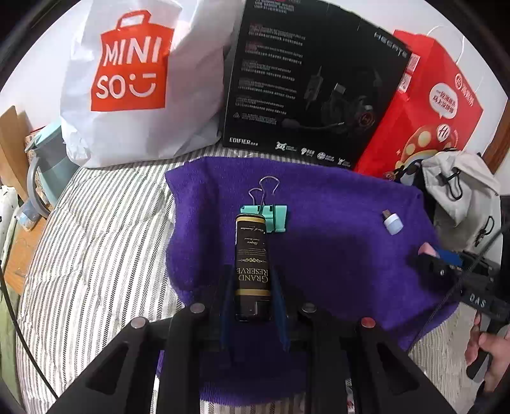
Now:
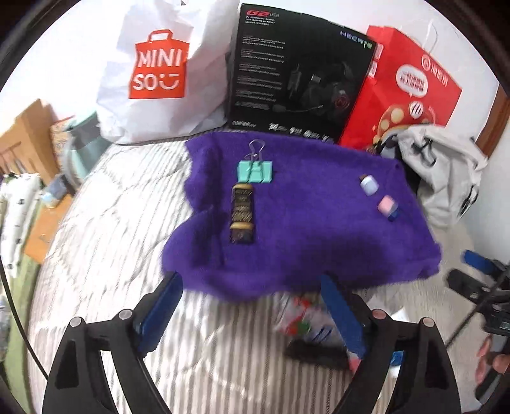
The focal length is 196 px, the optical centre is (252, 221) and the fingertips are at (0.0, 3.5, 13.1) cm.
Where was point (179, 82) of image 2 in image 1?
[156, 85]
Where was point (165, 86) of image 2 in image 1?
[137, 93]
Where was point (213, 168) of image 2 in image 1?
[207, 216]
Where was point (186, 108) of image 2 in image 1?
[167, 122]
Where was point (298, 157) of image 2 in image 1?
[315, 190]
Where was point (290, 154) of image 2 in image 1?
[305, 186]
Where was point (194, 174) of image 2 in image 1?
[182, 228]
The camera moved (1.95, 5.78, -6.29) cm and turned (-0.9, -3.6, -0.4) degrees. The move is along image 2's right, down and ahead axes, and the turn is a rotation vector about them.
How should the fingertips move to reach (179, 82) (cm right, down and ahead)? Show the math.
Match in image 1: (156, 85)
Lens distortion: too large to triangulate
Depth: about 19.2 cm
Right of the camera: about -9.4 cm
Down from the camera: about -17.9 cm
Offset = (right, down, depth) - fingertips = (-9.4, -17.9, 19.2) - (0.0, 3.5, 13.1) = (-9.4, -21.4, 6.1) cm
Between the fingers? no
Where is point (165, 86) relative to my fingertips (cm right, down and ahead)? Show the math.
Match in image 1: (137, 93)
Lens distortion: large, but it has little effect on this depth
Corrected for the turn = (137, 93) rotated by (0.9, 3.6, 0.4) degrees = (153, 92)
Shift in x = 153 - 165 = -12 px
Pixels from centre = 153 - 252 = -99 px
Depth = (focal length * move right - pixels from centre * move ahead) / shift = (196 * 1.95 - (-99) * (-6.29)) / (-12) = (382.2 - 622.71) / (-12) = -240.51 / (-12) = 20.0 cm
Right of the camera: about -11.7 cm
Down from the camera: about -18.3 cm
Offset = (right, down, depth) - fingertips = (-11.7, -18.3, 20.0) - (0.0, 3.5, 13.1) = (-11.7, -21.8, 6.9) cm
Between the fingers? no
